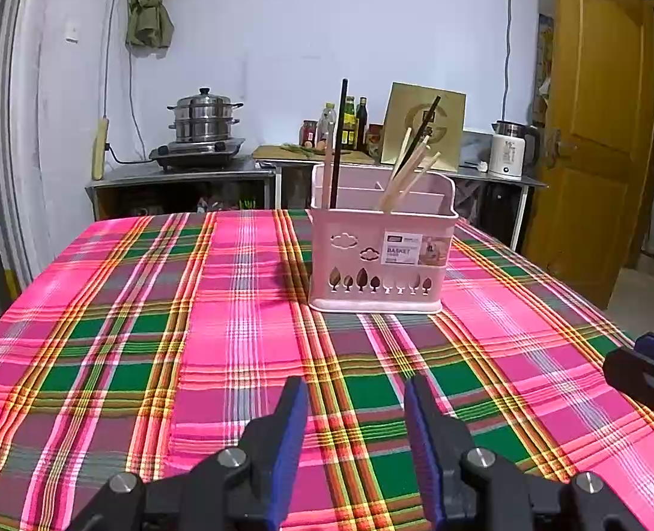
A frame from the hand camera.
**Question:** Can you measure the spot at pixel (286, 164) to the spot at pixel (630, 126)? Use m. Leave out the unit.
**Answer:** 1.75

**Question:** Can you measure the spot at pixel (490, 498) to the spot at pixel (319, 81)? Use m. Leave out the unit.
**Answer:** 1.75

**Question:** Can you measure the spot at pixel (296, 66) to the spot at pixel (186, 38)? Use m. Leave out the unit.
**Answer:** 0.56

**Question:** Could you estimate how far the spot at pixel (296, 66) is from the camera? Use m. Leave out the unit.
**Answer:** 1.52

**Question:** How far is the spot at pixel (186, 38) from me, looking through this camera? Use m. Leave out the unit.
**Answer:** 1.41

**Question:** How far away does the spot at pixel (319, 81) sit from the point where this was shot? Use m. Leave out the unit.
**Answer:** 1.56

**Question:** Camera-wise, the spot at pixel (286, 164) or the spot at pixel (286, 39), which is closer?
**Answer:** spot at pixel (286, 164)

**Question:** From where the camera stands, is the spot at pixel (490, 498) or the spot at pixel (630, 126) closer?
**Answer:** spot at pixel (490, 498)

